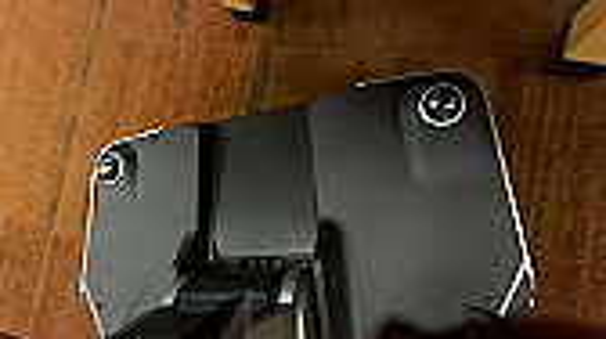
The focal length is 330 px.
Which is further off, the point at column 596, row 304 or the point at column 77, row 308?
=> The point at column 77, row 308.
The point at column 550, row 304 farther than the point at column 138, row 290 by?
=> 8.6 cm.
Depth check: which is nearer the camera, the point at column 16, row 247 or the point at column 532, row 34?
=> The point at column 532, row 34.
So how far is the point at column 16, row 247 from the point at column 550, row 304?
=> 143.2 cm.
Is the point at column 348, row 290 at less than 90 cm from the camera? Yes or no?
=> Yes.
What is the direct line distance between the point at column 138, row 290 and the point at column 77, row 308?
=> 58.9 cm.
